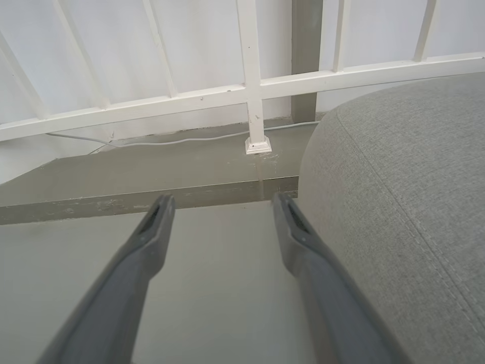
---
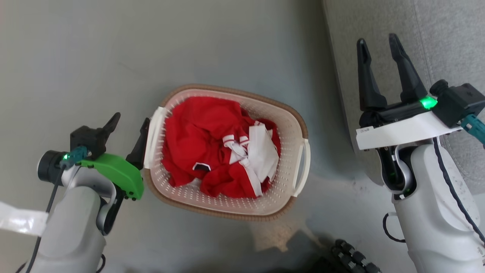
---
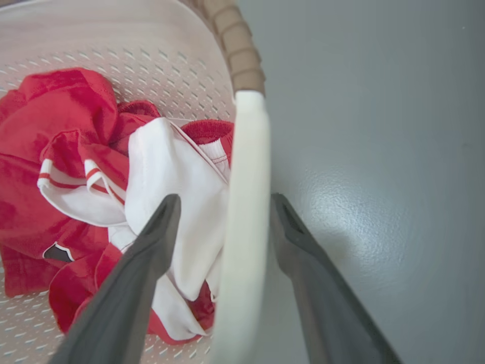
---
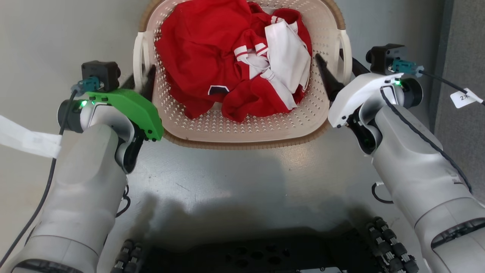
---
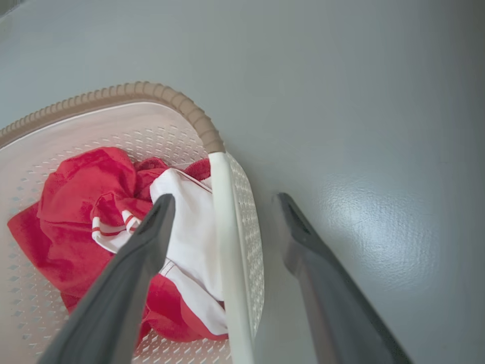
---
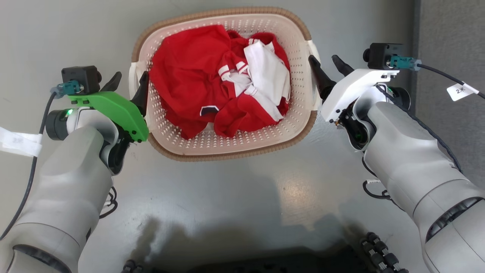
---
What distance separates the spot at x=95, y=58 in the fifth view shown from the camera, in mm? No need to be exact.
Looks like 350 millimetres.
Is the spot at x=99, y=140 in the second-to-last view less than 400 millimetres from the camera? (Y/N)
Y.
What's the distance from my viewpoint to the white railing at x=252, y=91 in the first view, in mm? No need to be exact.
Close to 605 millimetres.
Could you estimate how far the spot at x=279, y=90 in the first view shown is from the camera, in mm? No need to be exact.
The camera is 607 millimetres from the spot at x=279, y=90 in the first view shown.
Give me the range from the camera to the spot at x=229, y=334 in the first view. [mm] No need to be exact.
I'd estimate 411 millimetres.
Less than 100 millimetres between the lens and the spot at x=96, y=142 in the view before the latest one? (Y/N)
N.
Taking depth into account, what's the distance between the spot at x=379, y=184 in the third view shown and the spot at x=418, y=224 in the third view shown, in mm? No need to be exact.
Looks like 37 millimetres.
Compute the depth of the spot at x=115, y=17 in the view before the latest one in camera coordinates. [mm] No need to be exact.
Depth: 344 millimetres.
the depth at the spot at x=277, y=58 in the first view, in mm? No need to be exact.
Close to 804 millimetres.
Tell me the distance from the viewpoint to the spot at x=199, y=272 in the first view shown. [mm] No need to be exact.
The depth is 506 millimetres.
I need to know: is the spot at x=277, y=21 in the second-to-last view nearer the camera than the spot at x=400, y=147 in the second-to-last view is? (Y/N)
N.
